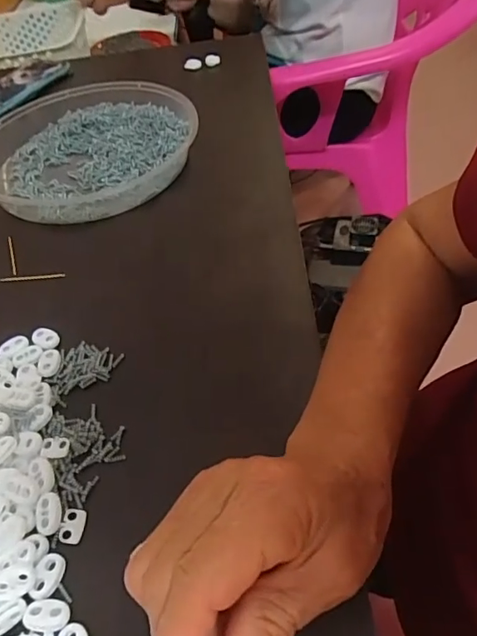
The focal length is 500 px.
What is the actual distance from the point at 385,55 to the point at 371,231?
0.347 m

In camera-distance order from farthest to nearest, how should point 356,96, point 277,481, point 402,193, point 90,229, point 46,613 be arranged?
point 402,193 > point 356,96 > point 90,229 > point 46,613 > point 277,481

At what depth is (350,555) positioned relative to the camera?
0.619ft

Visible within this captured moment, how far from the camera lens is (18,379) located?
1.117 ft

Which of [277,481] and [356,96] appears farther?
[356,96]

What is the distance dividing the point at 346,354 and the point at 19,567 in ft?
0.672

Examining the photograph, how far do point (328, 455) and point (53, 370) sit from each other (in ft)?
0.699

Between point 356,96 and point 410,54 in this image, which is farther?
point 356,96

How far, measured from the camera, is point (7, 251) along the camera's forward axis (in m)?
0.440

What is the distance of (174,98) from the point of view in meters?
0.551

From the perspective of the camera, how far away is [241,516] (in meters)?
0.175

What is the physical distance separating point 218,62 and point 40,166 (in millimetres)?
293

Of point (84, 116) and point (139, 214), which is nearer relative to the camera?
point (139, 214)

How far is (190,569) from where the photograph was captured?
0.172 m

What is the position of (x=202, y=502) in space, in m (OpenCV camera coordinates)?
(-0.014, 0.071, 0.194)

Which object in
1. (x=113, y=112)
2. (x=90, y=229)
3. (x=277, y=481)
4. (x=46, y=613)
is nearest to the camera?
(x=277, y=481)

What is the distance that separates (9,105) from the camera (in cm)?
64.1

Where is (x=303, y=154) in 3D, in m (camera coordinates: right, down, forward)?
(0.142, -0.360, 1.115)

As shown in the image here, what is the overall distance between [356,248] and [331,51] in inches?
19.63

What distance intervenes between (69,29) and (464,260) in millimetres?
931

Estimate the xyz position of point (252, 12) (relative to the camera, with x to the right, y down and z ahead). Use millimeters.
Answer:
(30, -678, 1113)

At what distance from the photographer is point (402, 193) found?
53.00 inches

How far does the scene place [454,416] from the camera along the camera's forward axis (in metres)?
0.300
